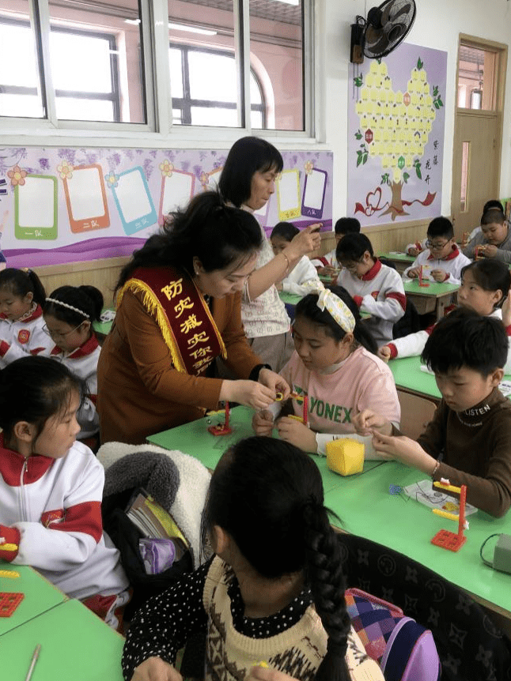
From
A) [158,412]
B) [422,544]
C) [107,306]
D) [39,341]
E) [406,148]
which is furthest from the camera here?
[406,148]

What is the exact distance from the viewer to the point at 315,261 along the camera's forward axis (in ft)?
16.7

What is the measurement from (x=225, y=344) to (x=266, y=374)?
24 cm

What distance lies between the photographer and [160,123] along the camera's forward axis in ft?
13.6

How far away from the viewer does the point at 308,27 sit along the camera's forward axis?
502cm

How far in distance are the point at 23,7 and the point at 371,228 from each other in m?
3.50

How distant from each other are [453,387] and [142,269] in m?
0.95

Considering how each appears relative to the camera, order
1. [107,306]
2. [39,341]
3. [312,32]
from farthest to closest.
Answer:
[312,32] > [107,306] > [39,341]

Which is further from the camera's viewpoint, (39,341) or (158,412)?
(39,341)

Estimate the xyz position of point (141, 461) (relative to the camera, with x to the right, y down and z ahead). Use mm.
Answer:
(-295, 313, 1605)

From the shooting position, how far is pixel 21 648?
3.59 ft

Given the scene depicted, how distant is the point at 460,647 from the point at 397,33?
500cm

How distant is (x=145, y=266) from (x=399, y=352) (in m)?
1.40

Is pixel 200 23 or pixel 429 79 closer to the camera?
pixel 200 23

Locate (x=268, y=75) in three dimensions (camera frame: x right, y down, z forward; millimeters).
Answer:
(110, -2229, 5068)

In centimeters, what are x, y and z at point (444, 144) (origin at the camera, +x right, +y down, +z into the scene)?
(205, -213, 654)

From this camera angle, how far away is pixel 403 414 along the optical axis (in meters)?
2.40

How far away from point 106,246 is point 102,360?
2168mm

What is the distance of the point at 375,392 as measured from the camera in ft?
6.32

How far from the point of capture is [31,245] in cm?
367

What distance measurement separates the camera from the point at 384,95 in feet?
18.5

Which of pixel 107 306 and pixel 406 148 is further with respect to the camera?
pixel 406 148

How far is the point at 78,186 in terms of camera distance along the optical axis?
12.4 feet
